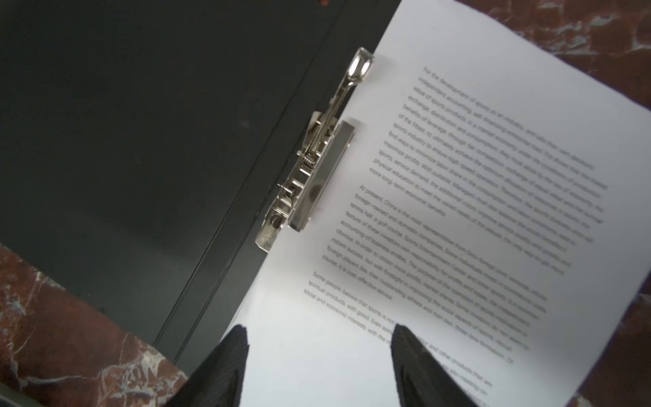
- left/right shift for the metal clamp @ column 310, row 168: left 0.1 inches
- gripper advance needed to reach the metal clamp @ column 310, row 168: 3.7 inches
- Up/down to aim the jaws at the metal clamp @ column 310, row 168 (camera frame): up
